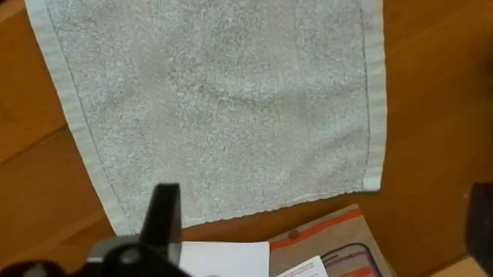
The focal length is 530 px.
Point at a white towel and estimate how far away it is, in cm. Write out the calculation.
Position in the image: (222, 54)
Edge pixels: (53, 81), (384, 40)
Size in pixels = √((384 − 53)² + (81 − 40)²) = 334 px
Physical size ≈ 23.3 cm
Depth = focal length × physical size ÷ size in pixels = 530 × 23.3 ÷ 334 = 37.0 cm
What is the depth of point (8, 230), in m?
0.419
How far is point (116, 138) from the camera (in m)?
0.391
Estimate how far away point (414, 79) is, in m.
0.402
